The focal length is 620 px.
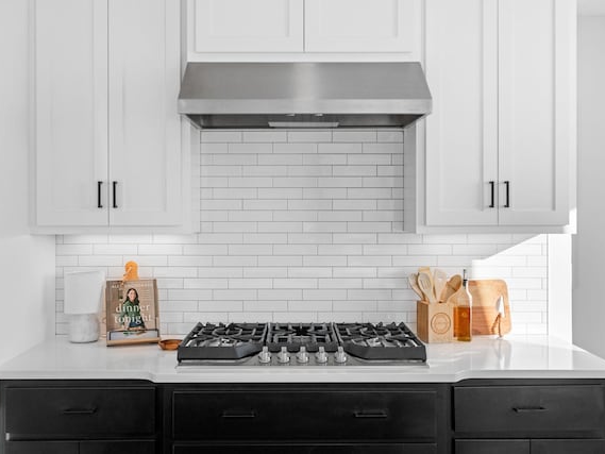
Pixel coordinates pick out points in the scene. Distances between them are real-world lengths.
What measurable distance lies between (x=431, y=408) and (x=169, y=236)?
140 cm

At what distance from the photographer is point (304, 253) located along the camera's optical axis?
9.50ft

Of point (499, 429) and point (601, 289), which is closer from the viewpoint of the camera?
point (499, 429)

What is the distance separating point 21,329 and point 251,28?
1.51 meters

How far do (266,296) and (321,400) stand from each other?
82 cm

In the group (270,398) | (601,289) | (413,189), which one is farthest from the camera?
(601,289)

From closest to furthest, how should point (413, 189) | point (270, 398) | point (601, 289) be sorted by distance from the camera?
1. point (270, 398)
2. point (413, 189)
3. point (601, 289)

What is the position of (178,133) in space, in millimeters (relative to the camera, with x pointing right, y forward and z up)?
(-505, 2524, 380)

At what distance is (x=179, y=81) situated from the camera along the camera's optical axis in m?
2.52

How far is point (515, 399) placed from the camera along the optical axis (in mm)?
2203

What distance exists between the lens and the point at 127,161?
2.52 meters

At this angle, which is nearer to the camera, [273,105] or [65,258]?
[273,105]

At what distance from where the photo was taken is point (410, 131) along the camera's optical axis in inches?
104

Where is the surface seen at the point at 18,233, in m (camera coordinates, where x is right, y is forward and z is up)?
(-1.11, 2.43, -0.03)

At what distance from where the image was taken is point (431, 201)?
253 centimetres

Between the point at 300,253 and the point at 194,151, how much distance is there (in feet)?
2.21

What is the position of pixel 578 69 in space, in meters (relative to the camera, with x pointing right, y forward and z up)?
(1.75, 3.97, 1.00)

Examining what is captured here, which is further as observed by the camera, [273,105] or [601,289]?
[601,289]

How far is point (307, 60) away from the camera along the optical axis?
8.24 feet

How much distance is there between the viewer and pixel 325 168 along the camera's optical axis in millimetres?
2877

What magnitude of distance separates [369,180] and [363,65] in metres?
0.58

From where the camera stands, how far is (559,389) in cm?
221

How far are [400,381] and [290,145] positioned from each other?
47.9 inches
